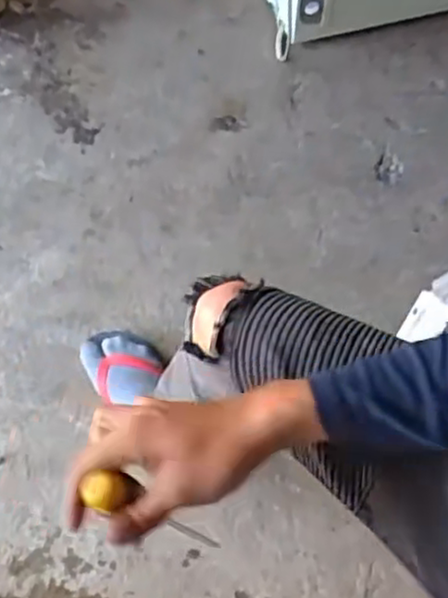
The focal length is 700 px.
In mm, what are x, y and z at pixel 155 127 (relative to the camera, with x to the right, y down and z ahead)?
(-132, -329, 1343)

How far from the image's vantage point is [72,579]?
1.014 meters

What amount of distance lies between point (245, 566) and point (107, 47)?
1029mm

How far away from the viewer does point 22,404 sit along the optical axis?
3.662ft

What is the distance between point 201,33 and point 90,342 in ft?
2.412

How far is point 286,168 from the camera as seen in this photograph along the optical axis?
1.314 meters

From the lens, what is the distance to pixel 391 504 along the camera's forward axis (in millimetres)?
559

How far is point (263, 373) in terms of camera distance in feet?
1.903

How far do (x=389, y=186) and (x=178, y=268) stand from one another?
1.400 ft

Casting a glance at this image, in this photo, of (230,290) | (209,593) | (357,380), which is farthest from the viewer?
(209,593)

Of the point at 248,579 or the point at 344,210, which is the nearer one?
the point at 248,579

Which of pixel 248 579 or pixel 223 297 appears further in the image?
pixel 248 579

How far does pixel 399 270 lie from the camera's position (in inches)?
49.04

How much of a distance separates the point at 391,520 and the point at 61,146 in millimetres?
1024

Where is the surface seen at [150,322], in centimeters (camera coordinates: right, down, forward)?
(-12.5, 4.0, 119.5)

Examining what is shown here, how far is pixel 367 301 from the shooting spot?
1.236 m

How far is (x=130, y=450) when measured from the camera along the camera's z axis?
19.06 inches

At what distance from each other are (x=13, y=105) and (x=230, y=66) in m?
0.441

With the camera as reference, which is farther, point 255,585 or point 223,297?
point 255,585

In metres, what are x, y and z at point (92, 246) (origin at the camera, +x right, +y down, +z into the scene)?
(-0.238, -0.095, 1.271)

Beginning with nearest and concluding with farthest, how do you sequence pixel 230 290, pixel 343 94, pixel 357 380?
1. pixel 357 380
2. pixel 230 290
3. pixel 343 94

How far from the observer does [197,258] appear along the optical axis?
1.272m

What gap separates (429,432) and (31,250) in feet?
3.001
